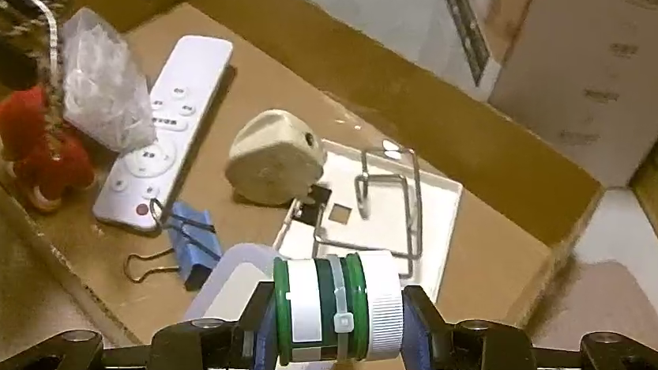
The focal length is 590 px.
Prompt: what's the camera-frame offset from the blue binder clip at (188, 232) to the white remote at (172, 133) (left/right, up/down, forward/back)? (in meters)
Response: Left by 0.02 m, then up by 0.05 m, then forward by 0.04 m

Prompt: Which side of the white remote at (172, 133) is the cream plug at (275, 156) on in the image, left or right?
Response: Right

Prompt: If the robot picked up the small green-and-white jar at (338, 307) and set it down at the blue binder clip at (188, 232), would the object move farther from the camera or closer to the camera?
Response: Farther

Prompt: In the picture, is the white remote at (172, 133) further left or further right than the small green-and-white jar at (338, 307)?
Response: Left

